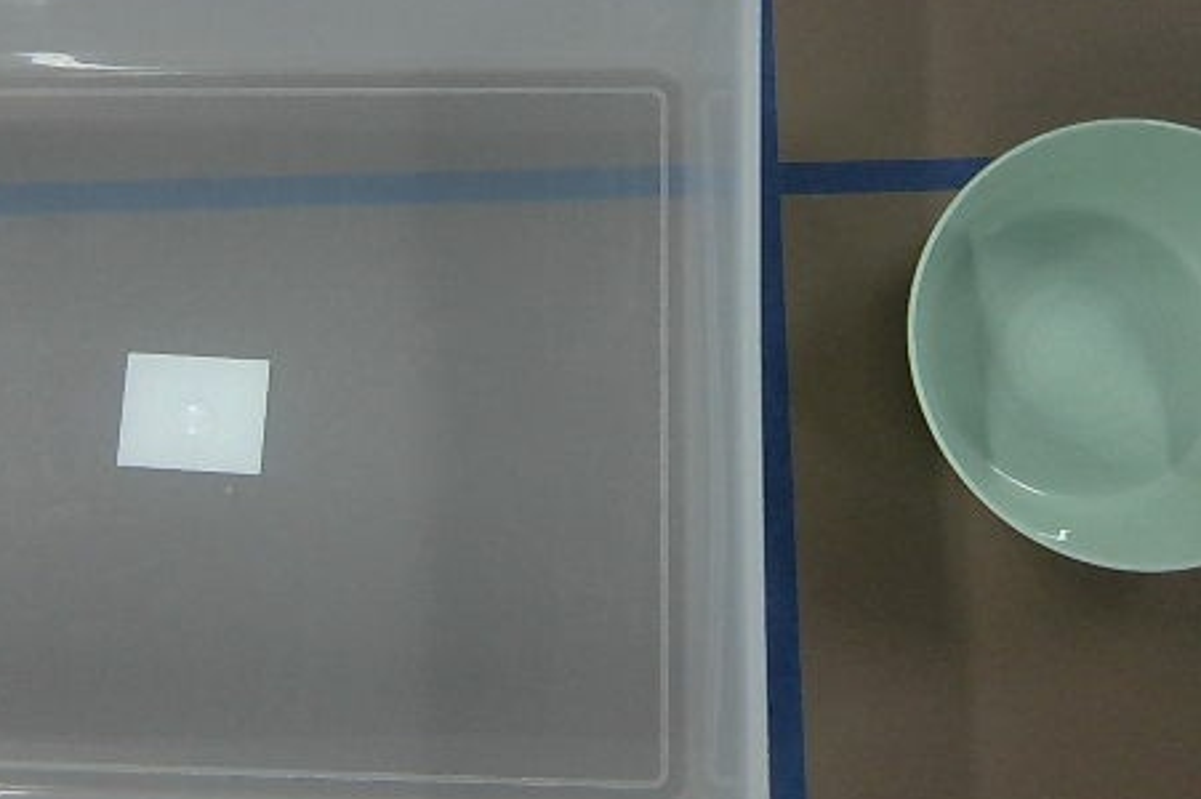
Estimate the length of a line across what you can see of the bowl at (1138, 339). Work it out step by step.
Physical span ≈ 12.2 cm
Opposite edges: (1083, 122), (1195, 569)
Span in pixels = √((1195 - 1083)² + (569 - 122)²) = 461 px
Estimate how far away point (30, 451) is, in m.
0.381
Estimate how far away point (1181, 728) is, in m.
0.352
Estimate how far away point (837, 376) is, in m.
0.371
